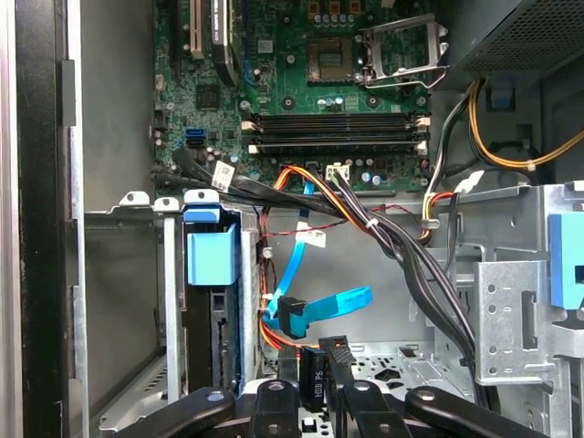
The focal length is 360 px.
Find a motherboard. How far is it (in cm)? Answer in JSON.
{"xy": [262, 91], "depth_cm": 32.0}
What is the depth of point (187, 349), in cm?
18.6
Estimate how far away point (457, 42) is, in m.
0.277
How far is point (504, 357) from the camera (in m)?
0.176
